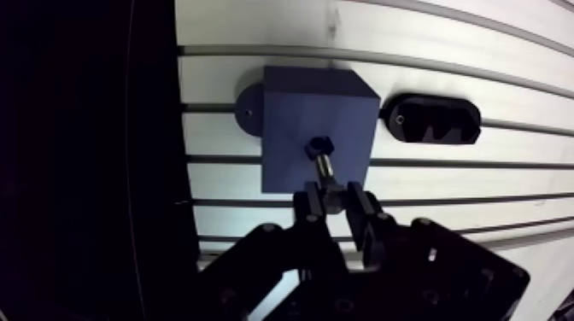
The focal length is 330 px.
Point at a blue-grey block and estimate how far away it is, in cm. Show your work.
Location: (321, 102)
Opposite edges: (263, 129), (373, 132)
Span in the image = √((373 − 263)² + (132 − 129)²) = 110 px
Real span ≈ 7.2 cm
Distance from the camera = focal length × real span ÷ span in the image = 330 × 7.2 ÷ 110 = 21.6 cm
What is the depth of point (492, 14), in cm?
22.8
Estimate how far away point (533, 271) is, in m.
0.416
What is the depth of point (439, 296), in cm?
7.9
